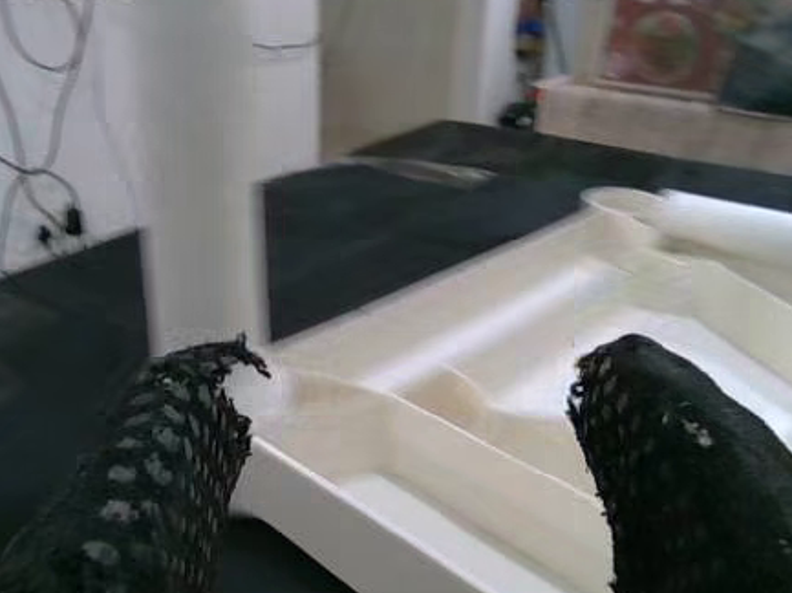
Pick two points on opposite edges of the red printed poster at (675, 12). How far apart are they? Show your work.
True size ≈ 16.7 cm
Edges: (613, 3), (751, 23)
Size in pixels = √((751 − 613)² + (23 − 3)²) = 139 px
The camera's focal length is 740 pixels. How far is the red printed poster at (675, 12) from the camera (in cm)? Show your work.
Depth = focal length × true size / size in pixels = 740 × 16.7 / 139 = 88.9 cm
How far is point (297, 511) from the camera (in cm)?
21.6
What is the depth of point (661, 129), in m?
0.956
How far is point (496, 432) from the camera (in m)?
0.243
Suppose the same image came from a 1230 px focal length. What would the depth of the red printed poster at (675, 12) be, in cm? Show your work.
Depth = focal length × true size / size in pixels = 1230 × 16.7 / 139 = 147.8 cm
